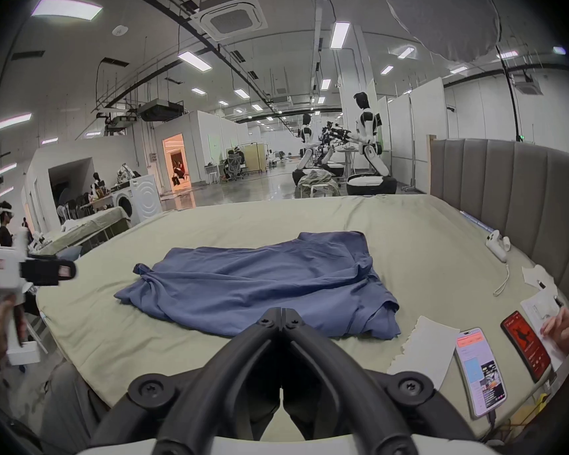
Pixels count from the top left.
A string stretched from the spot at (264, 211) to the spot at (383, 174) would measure 2.19 m.
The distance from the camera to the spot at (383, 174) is 2.38 m.
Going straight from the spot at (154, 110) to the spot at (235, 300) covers 7.59 m.
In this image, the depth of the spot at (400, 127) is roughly 2.93 m.
